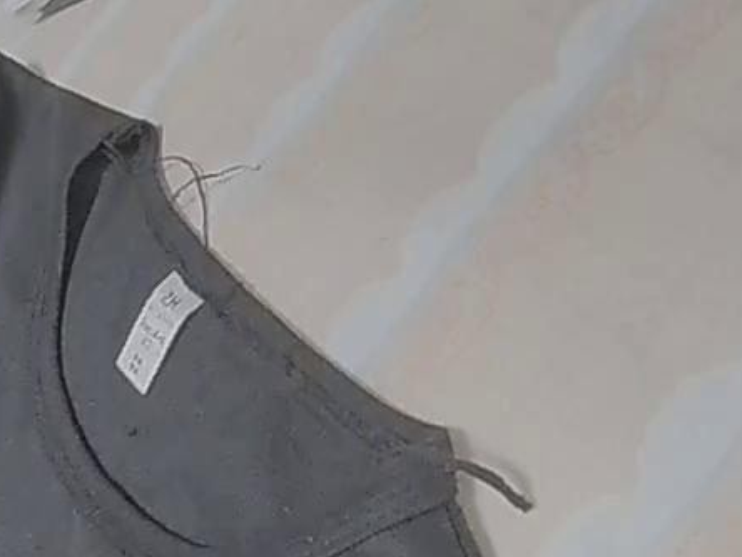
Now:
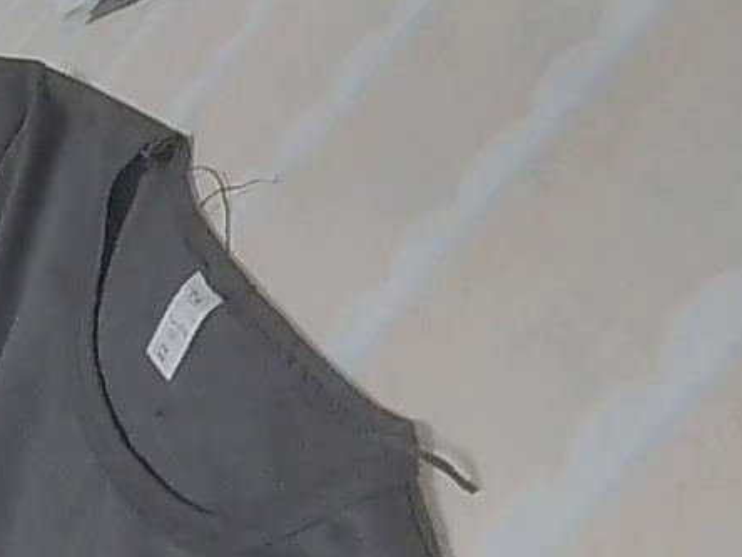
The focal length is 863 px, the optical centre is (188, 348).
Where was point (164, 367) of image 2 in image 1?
[138, 379]
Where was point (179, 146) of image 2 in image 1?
[145, 136]
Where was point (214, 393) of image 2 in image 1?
[199, 408]
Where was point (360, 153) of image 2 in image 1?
[357, 130]
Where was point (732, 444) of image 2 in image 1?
out of view
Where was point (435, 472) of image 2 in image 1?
[479, 487]
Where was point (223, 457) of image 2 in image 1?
[213, 481]
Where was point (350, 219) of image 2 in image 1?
[350, 203]
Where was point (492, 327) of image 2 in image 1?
[534, 314]
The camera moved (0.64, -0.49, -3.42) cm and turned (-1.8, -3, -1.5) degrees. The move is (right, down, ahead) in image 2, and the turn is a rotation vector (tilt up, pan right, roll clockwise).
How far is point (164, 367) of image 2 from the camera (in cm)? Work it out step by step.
In image 1: (138, 379)
Lens distortion: small
Without the rotation = (138, 379) rotated by (1.8, 3, 1.5) degrees = (183, 351)
Parallax in x = 183 − 164 = 19 px
Pixels from centre = 183 − 188 = -5 px
Depth = (focal length × move right − pixels from centre × move ahead) / parallax = (863 × 0.64 − (-5) × (-3.42)) / 19 = (552.32 − 17.1) / 19 = 535.22 / 19 = 28.2 cm
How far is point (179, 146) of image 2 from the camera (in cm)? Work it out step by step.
In image 1: (145, 136)
Lens distortion: small
Without the rotation = (145, 136) rotated by (1.8, 3, 1.5) degrees = (196, 107)
Parallax in y = 107 − 146 = -39 px
Pixels from centre = 107 − 348 = -241 px
Depth = (focal length × move down − pixels from centre × move ahead) / parallax = (863 × (-0.49) − (-241) × (-3.42)) / (-39) = (-422.87 − 824.22) / (-39) = -1247.09 / (-39) = 32.0 cm
